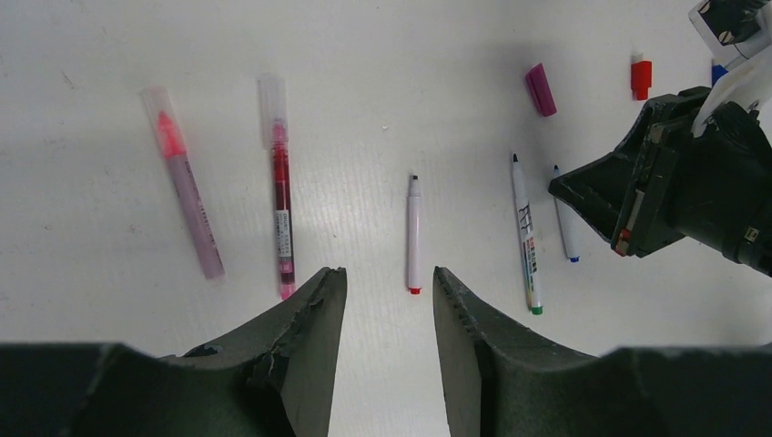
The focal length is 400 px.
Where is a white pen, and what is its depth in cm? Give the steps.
Location: (518, 177)
Endpoints: (516, 154), (537, 314)
Size in pixels = sqrt((537 - 516)^2 + (314 - 154)^2) = 161 px
True size: about 13.4 cm
Distance = focal length * true size / size in pixels = 400 * 13.4 / 161 = 33.3 cm
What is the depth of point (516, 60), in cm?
31.8
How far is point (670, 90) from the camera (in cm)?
38.7
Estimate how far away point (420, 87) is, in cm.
28.8
